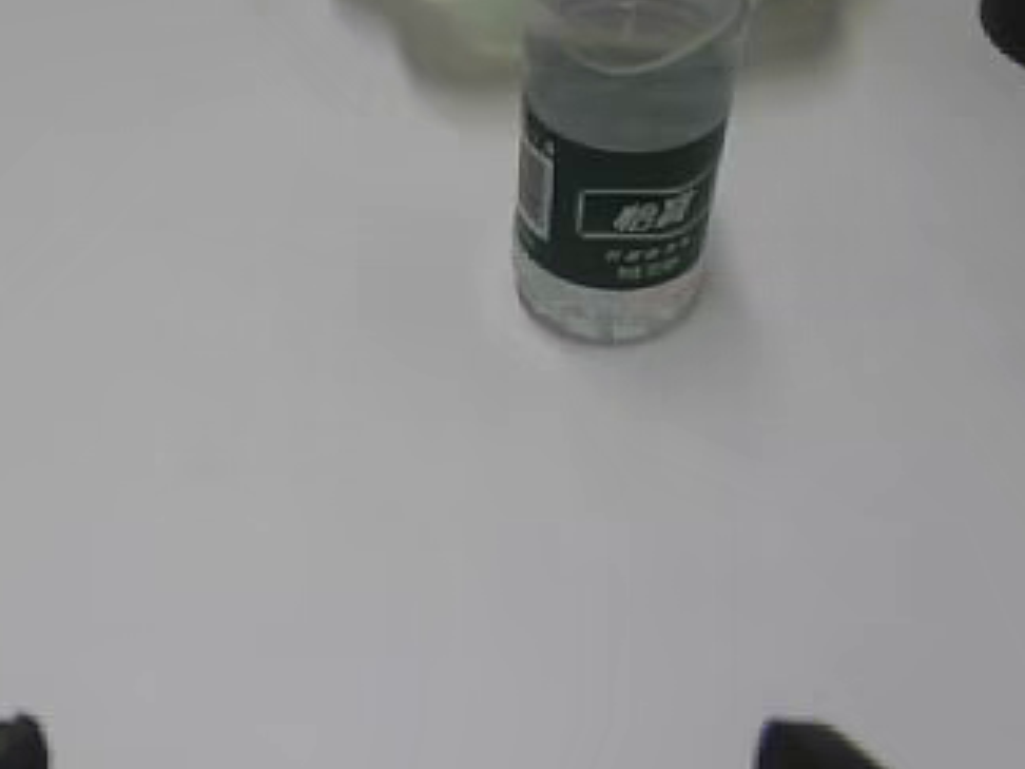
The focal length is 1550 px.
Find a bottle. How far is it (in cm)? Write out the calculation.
Pixel: (634, 20)
Opposite edges: (531, 18), (737, 52)
Apparent size = √((737 - 531)² + (52 - 18)²) = 209 px
Real size ≈ 5.5 cm
Distance from the camera = focal length · real size / apparent size = 1550 · 5.5 / 209 = 40.8 cm
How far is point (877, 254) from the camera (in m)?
0.500
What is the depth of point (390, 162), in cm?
54.0
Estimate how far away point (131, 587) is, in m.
0.426
